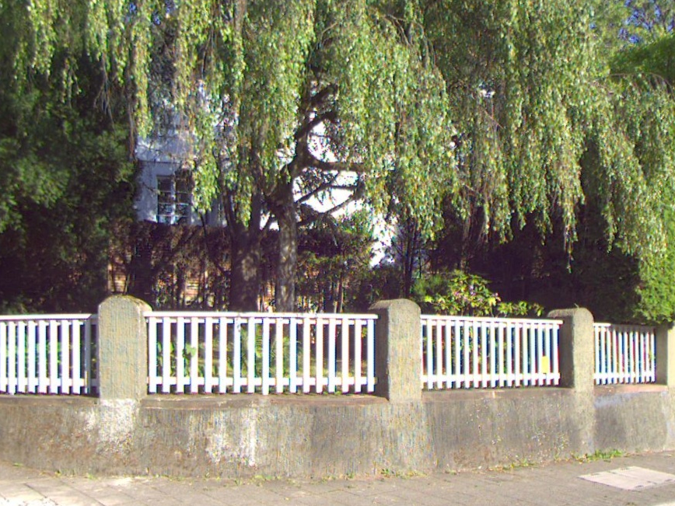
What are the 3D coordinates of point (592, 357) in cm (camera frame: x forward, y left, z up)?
(1066, -353, -141)

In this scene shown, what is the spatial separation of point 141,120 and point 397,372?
12.1ft

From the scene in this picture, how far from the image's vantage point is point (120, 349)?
7.63 m

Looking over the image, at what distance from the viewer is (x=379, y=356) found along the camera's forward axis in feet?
26.6

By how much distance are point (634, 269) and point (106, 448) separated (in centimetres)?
712

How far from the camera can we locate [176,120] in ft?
20.7

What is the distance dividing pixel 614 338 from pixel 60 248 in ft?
28.0

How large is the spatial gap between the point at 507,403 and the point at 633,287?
2756 mm

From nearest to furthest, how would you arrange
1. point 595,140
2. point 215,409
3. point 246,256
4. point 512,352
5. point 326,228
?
point 215,409 → point 595,140 → point 512,352 → point 246,256 → point 326,228

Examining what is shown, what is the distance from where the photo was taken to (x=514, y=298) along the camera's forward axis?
43.1ft

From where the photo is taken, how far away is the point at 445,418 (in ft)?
27.7

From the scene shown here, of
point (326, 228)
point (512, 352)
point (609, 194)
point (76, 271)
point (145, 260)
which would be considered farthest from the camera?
point (326, 228)

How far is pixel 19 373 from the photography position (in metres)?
8.12

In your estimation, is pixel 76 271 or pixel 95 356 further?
pixel 76 271

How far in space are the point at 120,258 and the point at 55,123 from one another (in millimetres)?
10285

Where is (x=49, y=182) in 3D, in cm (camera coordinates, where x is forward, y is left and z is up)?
(943, 355, 83)

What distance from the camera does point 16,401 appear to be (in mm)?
7703

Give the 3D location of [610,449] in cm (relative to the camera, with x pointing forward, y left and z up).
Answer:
(963, -346, -240)

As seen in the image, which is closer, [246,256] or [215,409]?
[215,409]

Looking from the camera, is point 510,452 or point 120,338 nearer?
point 120,338

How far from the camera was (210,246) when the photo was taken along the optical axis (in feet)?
68.6

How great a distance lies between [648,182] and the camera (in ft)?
29.2

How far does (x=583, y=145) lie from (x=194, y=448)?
5696 millimetres
